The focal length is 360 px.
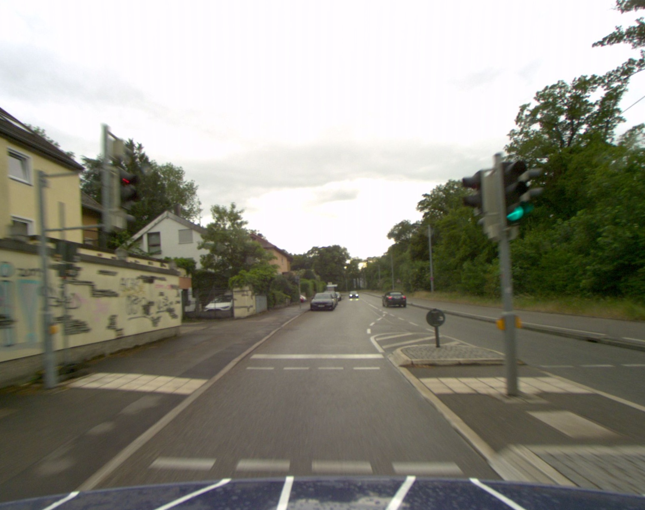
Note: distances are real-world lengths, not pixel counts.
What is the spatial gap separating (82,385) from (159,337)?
442 centimetres

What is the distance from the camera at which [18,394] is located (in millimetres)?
5080

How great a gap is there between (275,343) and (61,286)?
647 cm

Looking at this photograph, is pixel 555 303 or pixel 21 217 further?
pixel 555 303

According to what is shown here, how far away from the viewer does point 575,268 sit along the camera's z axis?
62.7 feet

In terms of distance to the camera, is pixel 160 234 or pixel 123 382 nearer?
pixel 123 382

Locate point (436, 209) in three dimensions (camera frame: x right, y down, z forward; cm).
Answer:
(1656, -649, 5665)

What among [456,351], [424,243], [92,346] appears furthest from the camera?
[424,243]

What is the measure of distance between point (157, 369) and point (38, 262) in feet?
9.54

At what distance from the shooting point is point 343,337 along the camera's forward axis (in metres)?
12.6

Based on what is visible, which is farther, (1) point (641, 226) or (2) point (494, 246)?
(1) point (641, 226)

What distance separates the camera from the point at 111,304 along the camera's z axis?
7.89 m

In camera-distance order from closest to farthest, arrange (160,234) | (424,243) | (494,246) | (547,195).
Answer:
(494,246) < (547,195) < (160,234) < (424,243)

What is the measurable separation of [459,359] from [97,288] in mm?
7930

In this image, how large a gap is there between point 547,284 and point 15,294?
23580 millimetres

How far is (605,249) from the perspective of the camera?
50.7 ft

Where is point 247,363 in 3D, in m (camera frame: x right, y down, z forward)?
(-1.83, 2.56, 8.14)

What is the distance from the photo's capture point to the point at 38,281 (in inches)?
200

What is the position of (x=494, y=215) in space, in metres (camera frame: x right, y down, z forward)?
(2.39, -0.52, 5.43)

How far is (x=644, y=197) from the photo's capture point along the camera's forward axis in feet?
59.8

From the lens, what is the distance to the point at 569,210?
29.5m

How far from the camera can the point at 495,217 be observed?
5.42 m

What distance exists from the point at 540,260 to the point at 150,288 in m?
22.3
